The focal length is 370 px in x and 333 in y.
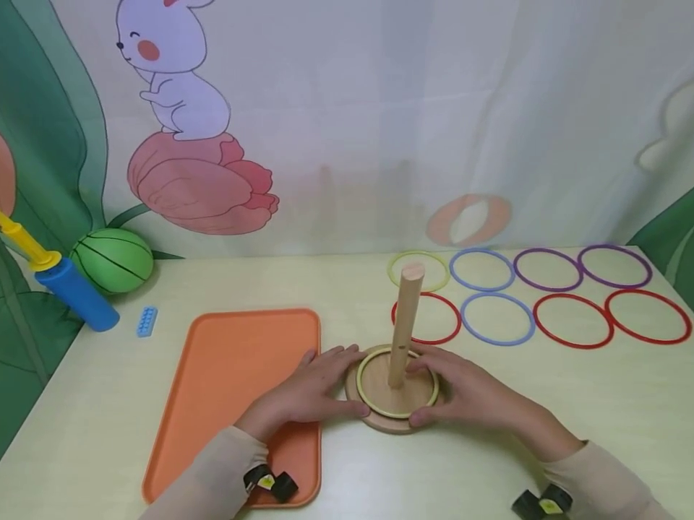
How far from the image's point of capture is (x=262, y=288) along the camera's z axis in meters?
0.677

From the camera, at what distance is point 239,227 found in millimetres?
663

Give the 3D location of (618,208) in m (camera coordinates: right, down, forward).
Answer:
(0.458, -0.097, 0.667)

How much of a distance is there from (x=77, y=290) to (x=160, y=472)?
333mm

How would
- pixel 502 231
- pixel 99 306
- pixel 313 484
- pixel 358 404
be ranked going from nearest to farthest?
pixel 313 484, pixel 358 404, pixel 99 306, pixel 502 231

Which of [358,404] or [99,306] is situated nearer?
[358,404]

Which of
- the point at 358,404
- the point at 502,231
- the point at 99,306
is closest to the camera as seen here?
the point at 358,404

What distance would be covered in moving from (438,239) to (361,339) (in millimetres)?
252

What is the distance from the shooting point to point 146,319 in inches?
24.47

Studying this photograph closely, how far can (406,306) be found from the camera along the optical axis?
36.5 centimetres

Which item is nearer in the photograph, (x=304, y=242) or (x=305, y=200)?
(x=305, y=200)

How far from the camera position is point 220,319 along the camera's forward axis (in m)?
0.630

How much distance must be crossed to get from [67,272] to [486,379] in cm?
61.2

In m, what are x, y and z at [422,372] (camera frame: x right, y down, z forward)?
(0.105, 0.175, 0.530)

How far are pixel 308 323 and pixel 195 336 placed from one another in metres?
0.190

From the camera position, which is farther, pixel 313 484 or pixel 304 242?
pixel 304 242

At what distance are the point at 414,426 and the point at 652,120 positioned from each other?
21.63 inches

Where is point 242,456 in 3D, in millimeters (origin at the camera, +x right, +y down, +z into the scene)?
(-113, 237, 398)

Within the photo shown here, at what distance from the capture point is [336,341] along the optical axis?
0.598 meters

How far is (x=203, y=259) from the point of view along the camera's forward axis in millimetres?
742

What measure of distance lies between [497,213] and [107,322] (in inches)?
27.75

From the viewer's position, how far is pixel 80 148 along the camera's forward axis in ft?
1.713

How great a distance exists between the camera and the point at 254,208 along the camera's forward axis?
62.0 cm
